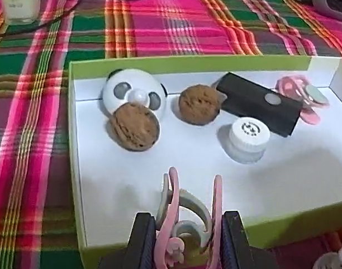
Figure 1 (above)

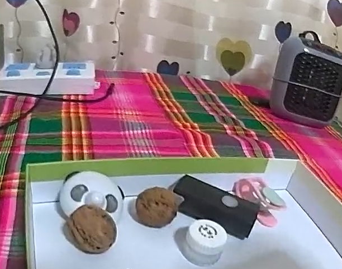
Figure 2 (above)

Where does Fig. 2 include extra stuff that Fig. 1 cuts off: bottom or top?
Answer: top
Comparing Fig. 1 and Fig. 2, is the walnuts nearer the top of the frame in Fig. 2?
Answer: no
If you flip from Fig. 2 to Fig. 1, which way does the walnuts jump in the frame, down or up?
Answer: up
